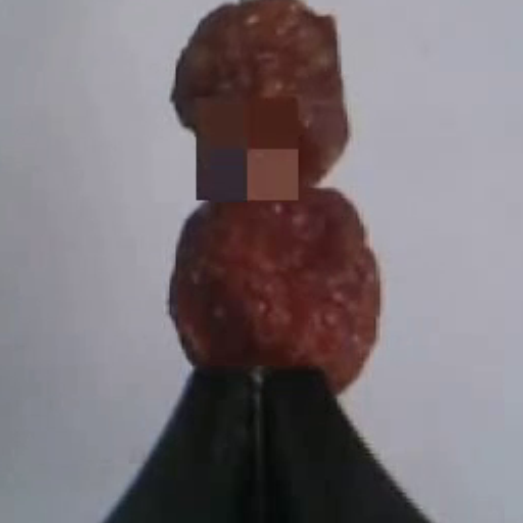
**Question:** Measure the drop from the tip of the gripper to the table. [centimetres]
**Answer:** 7.2

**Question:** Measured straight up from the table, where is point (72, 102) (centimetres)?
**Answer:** 0.0

